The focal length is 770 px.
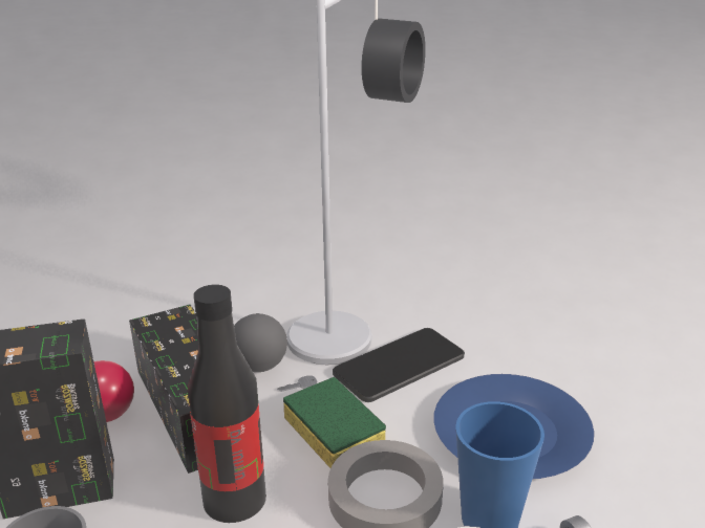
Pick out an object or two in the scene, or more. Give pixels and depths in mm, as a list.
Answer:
- phone (397, 364): 926 mm
- sponge (332, 419): 807 mm
- key (300, 383): 903 mm
- box (38, 416): 691 mm

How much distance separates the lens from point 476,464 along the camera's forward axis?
2.140 ft

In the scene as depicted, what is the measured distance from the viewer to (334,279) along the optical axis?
1.12 meters

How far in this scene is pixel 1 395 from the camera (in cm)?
67.2

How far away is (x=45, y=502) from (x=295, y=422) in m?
0.25

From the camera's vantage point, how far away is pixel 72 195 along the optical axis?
4.559ft

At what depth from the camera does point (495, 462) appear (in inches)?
25.20

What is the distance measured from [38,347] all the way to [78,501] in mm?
167

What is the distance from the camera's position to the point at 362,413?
2.673 feet

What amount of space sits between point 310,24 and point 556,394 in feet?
6.77

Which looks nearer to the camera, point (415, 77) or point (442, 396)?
point (442, 396)

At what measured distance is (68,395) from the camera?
0.69 metres

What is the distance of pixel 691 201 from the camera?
4.443 ft

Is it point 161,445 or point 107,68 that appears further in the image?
point 107,68

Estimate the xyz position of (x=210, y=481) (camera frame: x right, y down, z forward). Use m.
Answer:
(-0.128, 0.197, 0.705)

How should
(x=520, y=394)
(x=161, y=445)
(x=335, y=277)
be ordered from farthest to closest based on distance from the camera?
(x=335, y=277) → (x=520, y=394) → (x=161, y=445)

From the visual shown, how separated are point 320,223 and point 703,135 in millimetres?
927

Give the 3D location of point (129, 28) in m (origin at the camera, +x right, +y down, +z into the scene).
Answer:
(-0.731, -0.774, 2.579)
